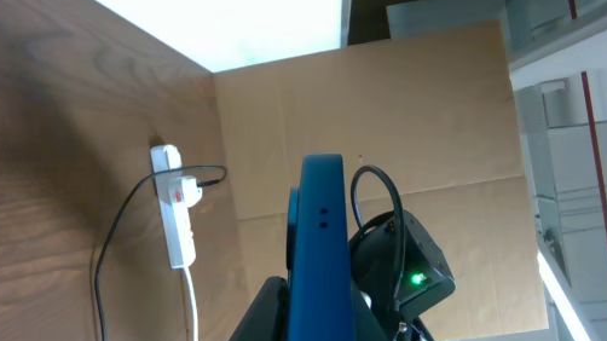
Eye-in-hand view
viewer distance to the phone at (x=323, y=269): 8 centimetres
the point at (x=195, y=140) behind the point at (x=302, y=312) (depth): 80 centimetres
the phone at (x=323, y=269) → the point at (x=302, y=312) length: 1 centimetre
line length the point at (x=311, y=224) to the point at (x=519, y=75): 322 centimetres
